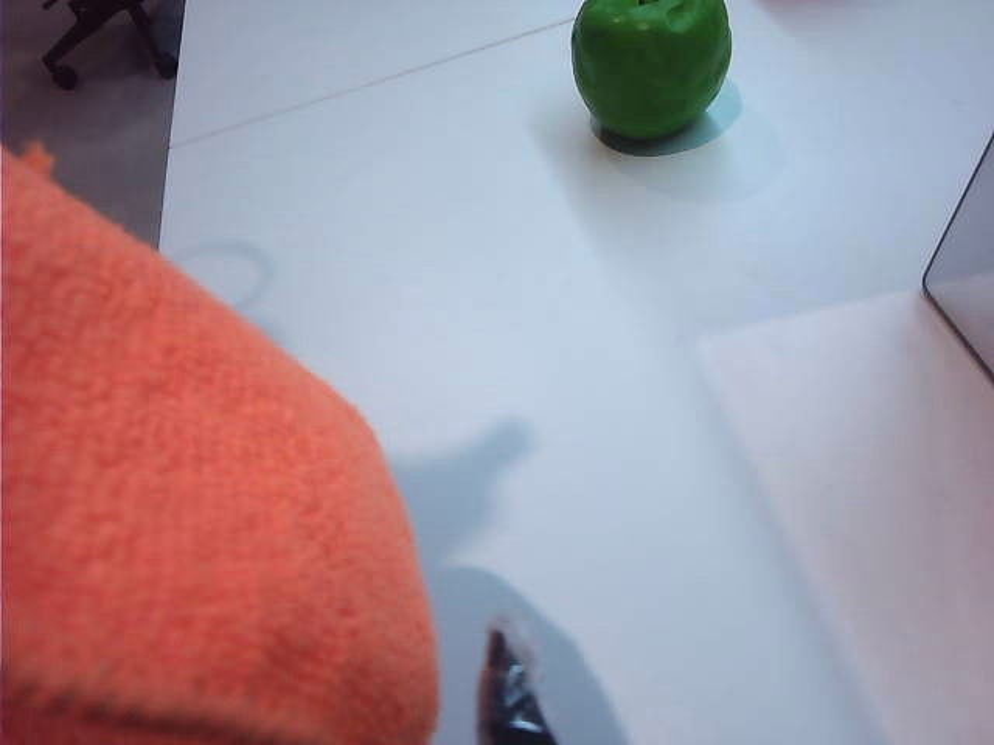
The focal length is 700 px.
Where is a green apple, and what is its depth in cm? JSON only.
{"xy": [649, 58], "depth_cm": 33.6}
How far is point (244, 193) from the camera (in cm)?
43.4
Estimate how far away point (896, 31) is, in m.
0.404
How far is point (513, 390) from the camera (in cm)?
30.6
